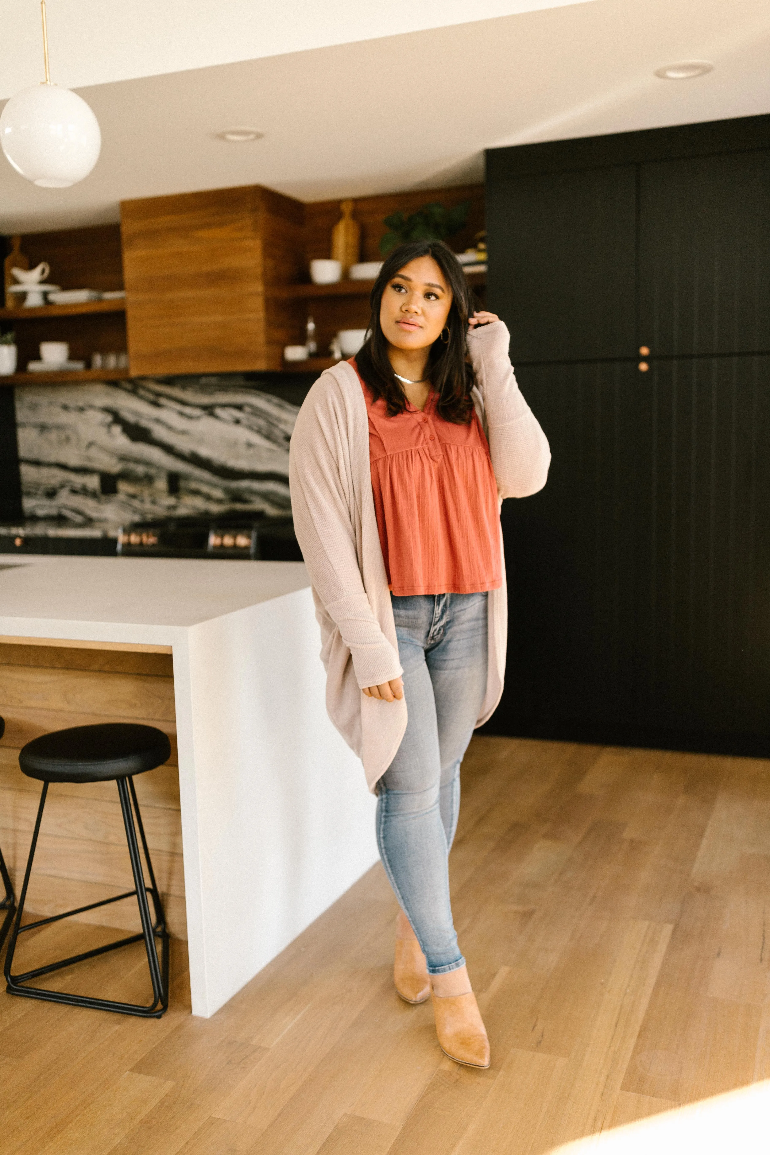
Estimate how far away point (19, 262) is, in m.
4.895
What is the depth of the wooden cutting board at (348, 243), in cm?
423.4
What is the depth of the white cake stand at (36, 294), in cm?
469.1
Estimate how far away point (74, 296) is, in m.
4.633
